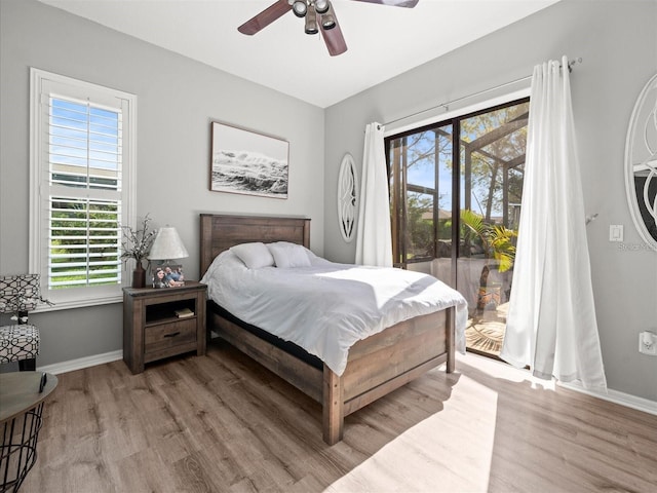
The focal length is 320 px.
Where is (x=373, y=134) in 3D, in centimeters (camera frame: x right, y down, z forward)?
(52, -130, 365)

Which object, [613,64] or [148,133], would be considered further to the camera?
[148,133]

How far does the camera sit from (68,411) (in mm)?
1994

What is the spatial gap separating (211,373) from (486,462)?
2.00m

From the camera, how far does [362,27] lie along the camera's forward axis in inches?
107

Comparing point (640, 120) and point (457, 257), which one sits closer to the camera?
point (640, 120)

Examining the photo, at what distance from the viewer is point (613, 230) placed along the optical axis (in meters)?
2.17

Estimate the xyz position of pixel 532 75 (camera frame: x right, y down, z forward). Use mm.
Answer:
(1607, -1348, 2486)

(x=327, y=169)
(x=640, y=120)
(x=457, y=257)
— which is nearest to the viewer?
(x=640, y=120)

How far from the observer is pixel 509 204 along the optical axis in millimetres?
2801

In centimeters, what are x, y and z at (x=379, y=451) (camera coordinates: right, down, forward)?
(27, 108, 166)

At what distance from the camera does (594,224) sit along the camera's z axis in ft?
7.39

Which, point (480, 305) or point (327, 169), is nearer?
point (480, 305)

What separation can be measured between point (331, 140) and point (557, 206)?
2922mm

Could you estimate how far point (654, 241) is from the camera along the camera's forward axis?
202 cm

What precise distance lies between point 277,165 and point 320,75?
1.14 meters

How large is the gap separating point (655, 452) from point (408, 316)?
4.62ft

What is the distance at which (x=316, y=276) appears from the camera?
8.36 ft

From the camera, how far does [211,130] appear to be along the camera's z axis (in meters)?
3.36

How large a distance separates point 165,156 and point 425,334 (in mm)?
2853

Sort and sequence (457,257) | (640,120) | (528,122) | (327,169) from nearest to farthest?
1. (640,120)
2. (528,122)
3. (457,257)
4. (327,169)

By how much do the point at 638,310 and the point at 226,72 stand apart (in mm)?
4197

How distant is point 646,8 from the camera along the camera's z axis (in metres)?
2.04
